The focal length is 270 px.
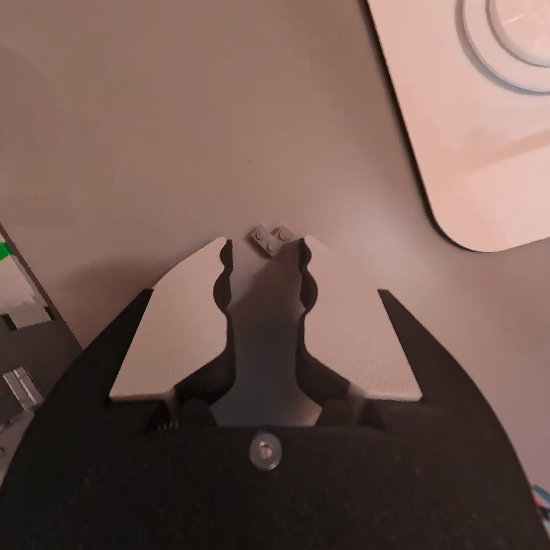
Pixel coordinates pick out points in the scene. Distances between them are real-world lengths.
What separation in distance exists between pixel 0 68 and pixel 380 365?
232mm

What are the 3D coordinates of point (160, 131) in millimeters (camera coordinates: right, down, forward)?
(-63, -78, 142)

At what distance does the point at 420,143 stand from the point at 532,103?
2.48 inches

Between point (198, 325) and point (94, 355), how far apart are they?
27mm

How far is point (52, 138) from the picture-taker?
140mm

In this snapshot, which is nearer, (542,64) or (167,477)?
(167,477)

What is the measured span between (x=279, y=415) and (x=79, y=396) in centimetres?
10.9

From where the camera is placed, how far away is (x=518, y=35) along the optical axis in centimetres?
13.4

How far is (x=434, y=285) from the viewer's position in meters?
0.150

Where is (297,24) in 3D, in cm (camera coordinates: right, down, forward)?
(1.2, -13.7, 14.2)

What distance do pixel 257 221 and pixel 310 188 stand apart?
34 mm

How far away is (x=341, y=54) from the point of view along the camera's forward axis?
0.143 meters

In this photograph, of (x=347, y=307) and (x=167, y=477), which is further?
(x=347, y=307)

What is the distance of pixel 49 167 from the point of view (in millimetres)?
140

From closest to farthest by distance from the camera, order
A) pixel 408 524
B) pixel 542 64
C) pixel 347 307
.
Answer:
pixel 408 524 → pixel 347 307 → pixel 542 64

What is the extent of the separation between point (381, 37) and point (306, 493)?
7.59 inches

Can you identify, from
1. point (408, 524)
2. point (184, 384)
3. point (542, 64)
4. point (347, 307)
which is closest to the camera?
point (408, 524)

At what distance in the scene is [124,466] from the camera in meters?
0.049

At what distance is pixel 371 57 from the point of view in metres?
0.144

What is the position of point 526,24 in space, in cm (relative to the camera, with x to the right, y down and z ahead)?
(12.6, -12.6, 13.4)

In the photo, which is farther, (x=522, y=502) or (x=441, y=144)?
(x=441, y=144)

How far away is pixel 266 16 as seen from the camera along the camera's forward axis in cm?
14.1

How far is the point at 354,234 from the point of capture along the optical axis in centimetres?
14.7
